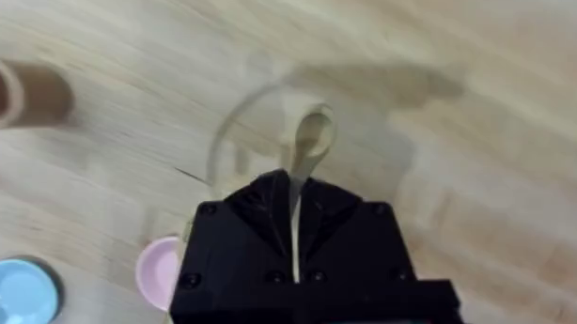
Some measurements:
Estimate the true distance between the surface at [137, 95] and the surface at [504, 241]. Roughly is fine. ~390 mm.
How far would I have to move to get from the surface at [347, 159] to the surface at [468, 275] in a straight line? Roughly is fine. ~176 mm.
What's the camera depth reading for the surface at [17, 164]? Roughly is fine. ~336 mm.
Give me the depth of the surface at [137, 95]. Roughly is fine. ~325 mm.
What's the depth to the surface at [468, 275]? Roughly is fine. ~352 mm.
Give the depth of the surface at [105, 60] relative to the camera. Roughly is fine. ~320 mm.
